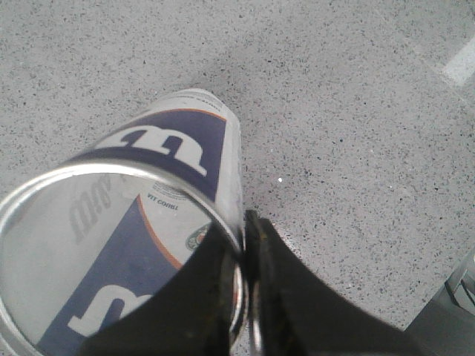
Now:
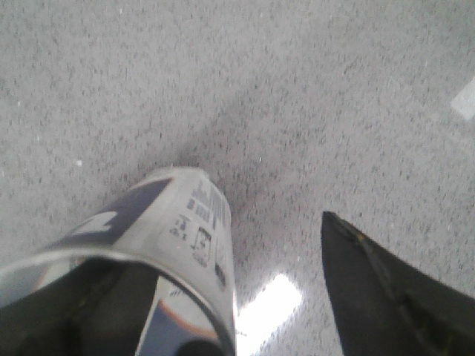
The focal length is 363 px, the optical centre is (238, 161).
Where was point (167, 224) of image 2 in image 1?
moved
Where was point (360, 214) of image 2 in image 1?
[341, 141]
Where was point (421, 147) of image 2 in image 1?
[403, 78]
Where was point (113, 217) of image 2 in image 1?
moved
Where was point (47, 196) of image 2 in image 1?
[31, 120]
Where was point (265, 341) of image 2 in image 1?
hidden
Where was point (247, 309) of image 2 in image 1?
hidden
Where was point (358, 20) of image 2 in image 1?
out of view
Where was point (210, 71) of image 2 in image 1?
out of view
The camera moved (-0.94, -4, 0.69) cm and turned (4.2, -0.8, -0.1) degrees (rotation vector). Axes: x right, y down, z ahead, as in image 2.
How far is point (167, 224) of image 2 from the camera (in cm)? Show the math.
In image 1: it moved, so can't triangulate
Depth by eye ≈ 13.0 cm
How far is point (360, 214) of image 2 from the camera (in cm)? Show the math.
In image 1: (341, 141)
Lens distortion: small
Without the rotation = (341, 141) rotated by (-4.2, 0.8, 0.1) degrees = (346, 168)
Shift in y = 168 − 214 = -46 px
Pixels from centre = 168 − 161 = 7 px
Depth = (focal length × move down − pixels from centre × move ahead) ÷ shift = (363 × (-4) − 7 × 0.69) ÷ (-46) = (-1452 − 4.83) ÷ (-46) = -1456.83 ÷ (-46) = 31.7 cm
